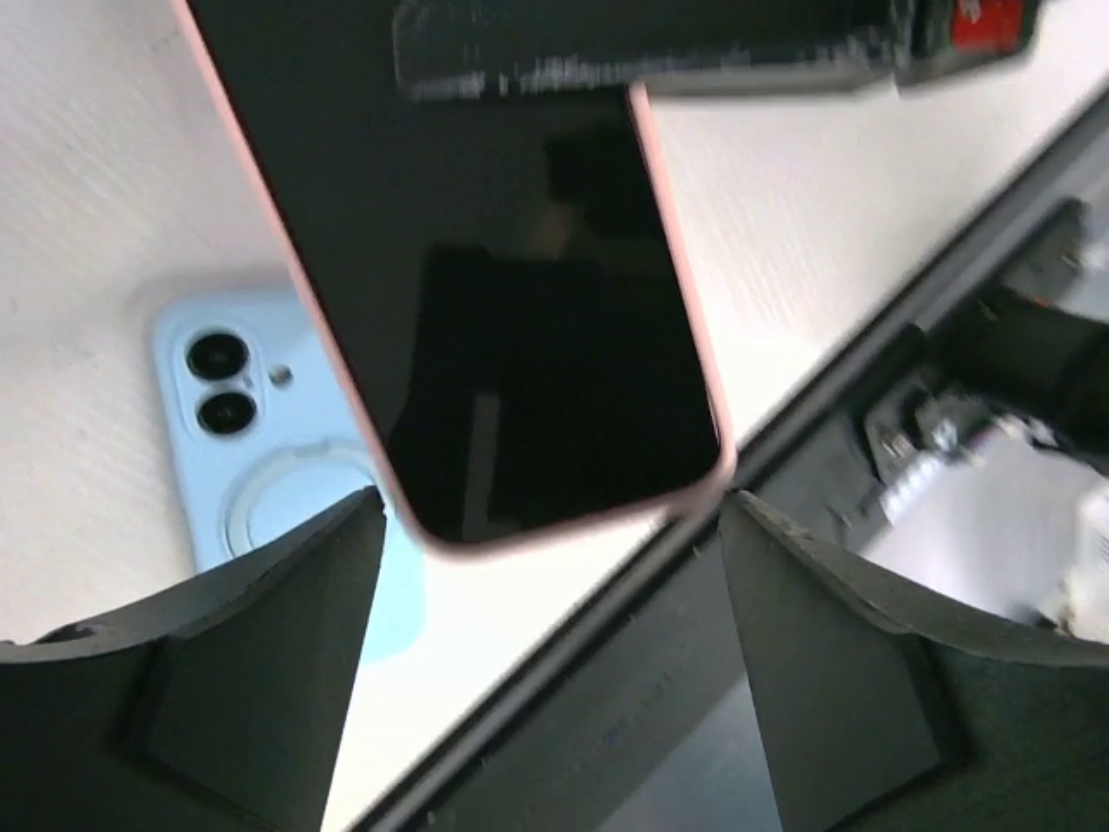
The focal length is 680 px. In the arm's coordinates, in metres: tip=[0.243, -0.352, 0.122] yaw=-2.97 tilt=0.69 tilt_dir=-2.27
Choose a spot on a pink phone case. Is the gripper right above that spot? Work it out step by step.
Pink phone case: pixel (690, 498)
Where the gripper would land: (551, 505)
Gap right in the picture ≈ 0.020 m
Gap up in the picture ≈ 0.006 m
Picture right, in the arm's axes = (cos(yaw), sin(yaw)) = (cos(-2.97), sin(-2.97)) = (-0.985, -0.171)
Picture up, in the arm's axes = (-sin(yaw), cos(yaw)) = (0.171, -0.985)
Move = gap right · picture right + gap up · picture up = 0.020 · (-0.985, -0.171) + 0.006 · (0.171, -0.985) = (-0.019, -0.009) m
Target = tip + move = (0.243, -0.352) + (-0.019, -0.009) = (0.224, -0.361) m
Distance to move = √((-0.019)² + (-0.009)²) = 0.021 m
Lined up (within 0.02 m)? 0.021 ≥ 0.02, so no
